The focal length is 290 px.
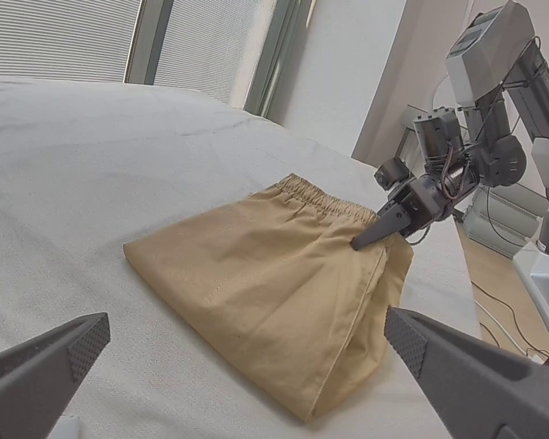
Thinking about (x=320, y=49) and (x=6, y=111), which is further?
(x=320, y=49)

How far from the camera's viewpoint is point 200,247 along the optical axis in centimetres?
32.1

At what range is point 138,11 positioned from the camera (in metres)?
1.135

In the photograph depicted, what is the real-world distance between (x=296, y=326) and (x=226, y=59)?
1.945 m

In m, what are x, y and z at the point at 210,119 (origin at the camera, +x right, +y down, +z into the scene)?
(-0.228, -0.357, 0.999)

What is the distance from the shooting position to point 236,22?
1.661m

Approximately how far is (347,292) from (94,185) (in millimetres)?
373

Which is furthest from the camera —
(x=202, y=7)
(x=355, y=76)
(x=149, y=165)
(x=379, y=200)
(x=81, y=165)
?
(x=355, y=76)

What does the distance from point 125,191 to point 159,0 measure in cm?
126.8

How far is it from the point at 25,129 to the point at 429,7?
9.749 feet

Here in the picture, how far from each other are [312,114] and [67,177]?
77.97 inches

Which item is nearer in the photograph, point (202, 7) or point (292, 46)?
point (202, 7)

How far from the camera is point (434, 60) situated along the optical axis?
2175 millimetres

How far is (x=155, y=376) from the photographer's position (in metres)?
0.212

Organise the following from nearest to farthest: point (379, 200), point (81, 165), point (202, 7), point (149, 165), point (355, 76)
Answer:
point (81, 165) → point (149, 165) → point (379, 200) → point (202, 7) → point (355, 76)

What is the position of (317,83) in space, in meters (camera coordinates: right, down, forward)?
(0.339, -0.993, 2.022)

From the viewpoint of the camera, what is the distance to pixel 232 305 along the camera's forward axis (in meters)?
0.266

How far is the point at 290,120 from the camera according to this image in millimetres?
2185

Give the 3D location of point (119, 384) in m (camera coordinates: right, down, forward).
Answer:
(-0.113, 0.130, 0.194)

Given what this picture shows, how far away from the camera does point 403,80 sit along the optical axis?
7.620ft

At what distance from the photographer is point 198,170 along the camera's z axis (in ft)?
1.890

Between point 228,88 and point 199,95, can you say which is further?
point 228,88

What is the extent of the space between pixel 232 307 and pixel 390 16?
7.208 feet
